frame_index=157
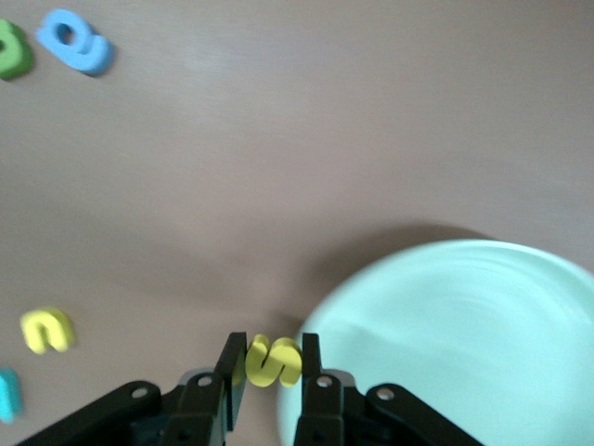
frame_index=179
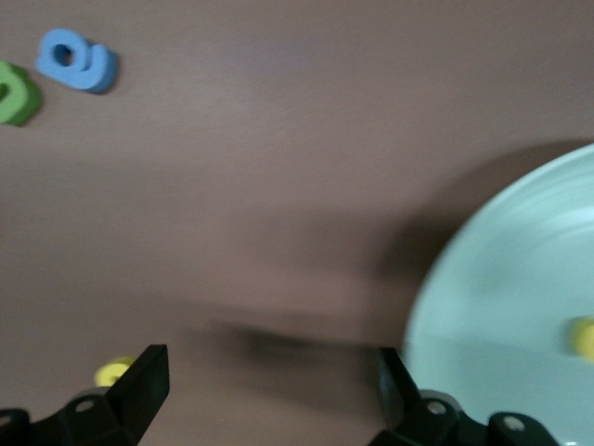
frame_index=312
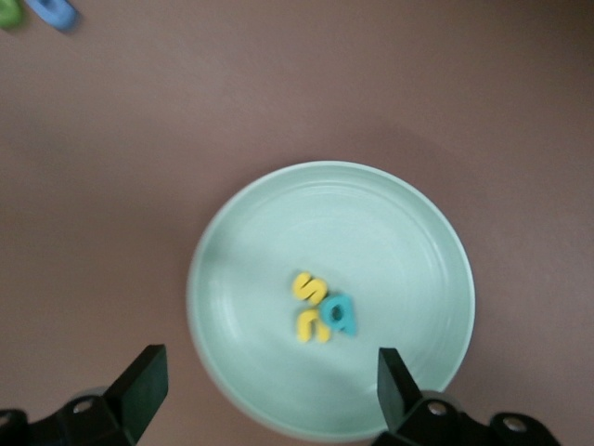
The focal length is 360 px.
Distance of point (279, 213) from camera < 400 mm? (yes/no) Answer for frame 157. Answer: Yes.
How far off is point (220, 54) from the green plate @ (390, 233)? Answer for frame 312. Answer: It's about 186 mm.
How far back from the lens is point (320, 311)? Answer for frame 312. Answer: Its depth is about 266 mm.
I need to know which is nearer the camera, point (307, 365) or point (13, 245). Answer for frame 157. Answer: I'd say point (307, 365).
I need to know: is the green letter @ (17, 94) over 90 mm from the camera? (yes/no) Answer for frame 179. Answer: Yes.
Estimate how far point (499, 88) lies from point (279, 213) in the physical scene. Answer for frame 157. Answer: The distance is about 138 mm.
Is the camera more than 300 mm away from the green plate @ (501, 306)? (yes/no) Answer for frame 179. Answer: No.
